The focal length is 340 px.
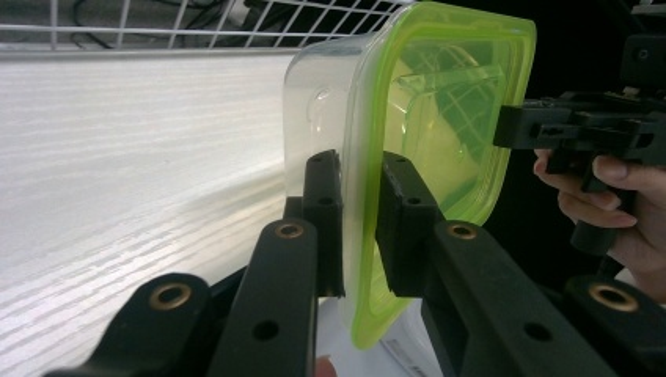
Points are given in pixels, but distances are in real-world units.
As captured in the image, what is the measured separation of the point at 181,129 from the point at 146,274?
0.162 m

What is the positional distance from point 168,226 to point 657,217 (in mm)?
389

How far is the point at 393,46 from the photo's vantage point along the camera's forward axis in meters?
0.093

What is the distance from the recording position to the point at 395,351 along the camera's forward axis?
1.328 feet

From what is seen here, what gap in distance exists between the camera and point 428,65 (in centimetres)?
16.8

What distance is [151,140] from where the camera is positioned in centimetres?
35.0

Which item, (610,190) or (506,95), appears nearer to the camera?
(506,95)

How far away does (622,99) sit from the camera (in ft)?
0.731

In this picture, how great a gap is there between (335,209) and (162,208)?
11.52 inches

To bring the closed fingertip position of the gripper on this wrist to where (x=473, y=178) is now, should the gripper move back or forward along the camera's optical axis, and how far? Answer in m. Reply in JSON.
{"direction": "forward", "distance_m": 0.099}

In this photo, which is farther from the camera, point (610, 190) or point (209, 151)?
point (209, 151)

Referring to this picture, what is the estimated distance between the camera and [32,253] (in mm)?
255

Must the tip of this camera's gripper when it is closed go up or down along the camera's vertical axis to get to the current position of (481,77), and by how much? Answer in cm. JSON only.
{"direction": "up", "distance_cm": 5.5}

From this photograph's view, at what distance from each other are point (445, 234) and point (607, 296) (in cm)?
3.1

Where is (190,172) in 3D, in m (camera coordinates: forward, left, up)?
(0.360, 0.151, 0.018)

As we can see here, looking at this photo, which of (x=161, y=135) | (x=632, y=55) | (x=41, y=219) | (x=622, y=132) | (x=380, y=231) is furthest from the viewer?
(x=161, y=135)

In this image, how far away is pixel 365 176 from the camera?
3.87 inches

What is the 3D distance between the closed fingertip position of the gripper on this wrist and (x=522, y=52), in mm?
140

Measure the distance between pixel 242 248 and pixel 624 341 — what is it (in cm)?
33.5

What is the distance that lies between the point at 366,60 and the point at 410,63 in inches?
3.11

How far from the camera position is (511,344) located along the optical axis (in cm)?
4.9

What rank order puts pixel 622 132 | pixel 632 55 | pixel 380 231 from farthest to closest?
pixel 632 55
pixel 622 132
pixel 380 231

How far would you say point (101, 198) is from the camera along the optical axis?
0.299 metres

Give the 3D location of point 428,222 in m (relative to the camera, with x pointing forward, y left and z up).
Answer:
(0.083, -0.023, -0.008)

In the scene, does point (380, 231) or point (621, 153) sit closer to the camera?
point (380, 231)

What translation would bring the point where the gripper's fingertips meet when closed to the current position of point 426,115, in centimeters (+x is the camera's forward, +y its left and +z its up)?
(7.7, -4.6, 3.5)

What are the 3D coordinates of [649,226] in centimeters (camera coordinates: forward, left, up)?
(24.1, -22.5, -2.7)
